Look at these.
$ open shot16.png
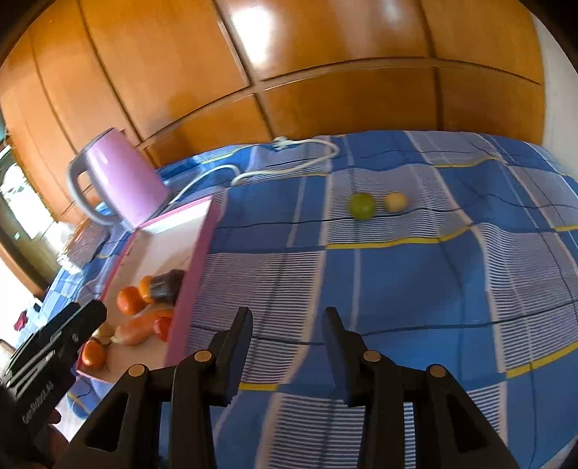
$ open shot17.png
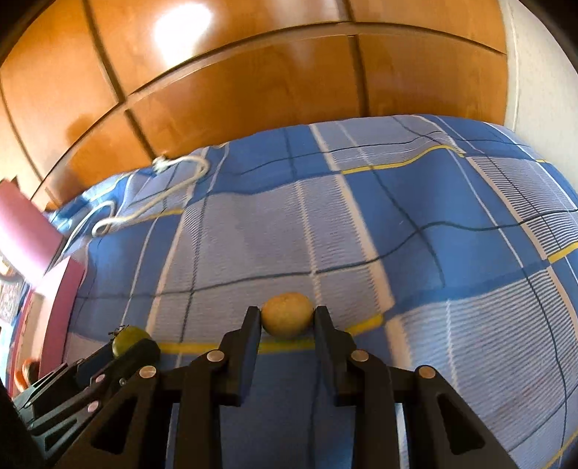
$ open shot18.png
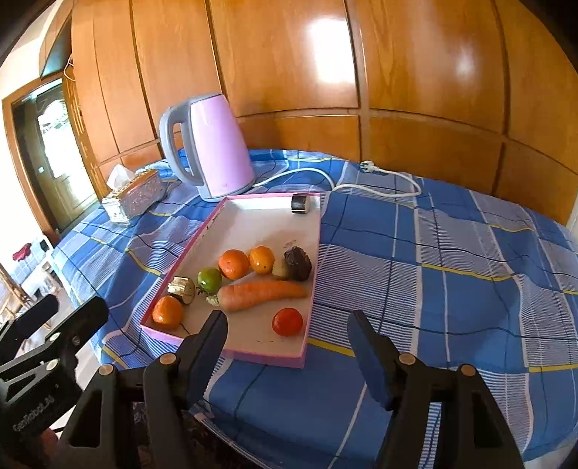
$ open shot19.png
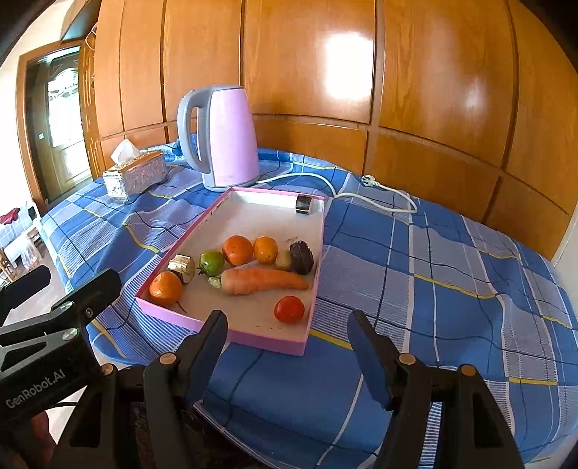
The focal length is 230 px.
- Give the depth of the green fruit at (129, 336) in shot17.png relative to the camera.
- 11.3 centimeters
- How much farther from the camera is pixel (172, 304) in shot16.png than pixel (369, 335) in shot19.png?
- 13.3 centimeters
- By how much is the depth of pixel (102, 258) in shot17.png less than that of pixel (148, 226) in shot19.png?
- 17.1 centimeters
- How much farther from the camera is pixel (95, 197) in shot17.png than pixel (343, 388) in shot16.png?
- 29.4 centimeters
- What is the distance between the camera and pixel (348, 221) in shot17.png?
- 16.9 centimeters
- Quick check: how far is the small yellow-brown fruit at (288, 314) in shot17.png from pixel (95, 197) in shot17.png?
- 50.9 centimeters
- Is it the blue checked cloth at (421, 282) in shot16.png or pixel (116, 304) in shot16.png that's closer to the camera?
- the blue checked cloth at (421, 282) in shot16.png
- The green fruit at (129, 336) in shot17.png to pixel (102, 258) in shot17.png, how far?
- 16.8 centimeters
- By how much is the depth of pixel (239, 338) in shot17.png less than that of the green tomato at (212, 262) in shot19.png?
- 17.3 centimeters
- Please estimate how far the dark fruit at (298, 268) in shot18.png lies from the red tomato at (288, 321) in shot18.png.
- 6.6 centimeters
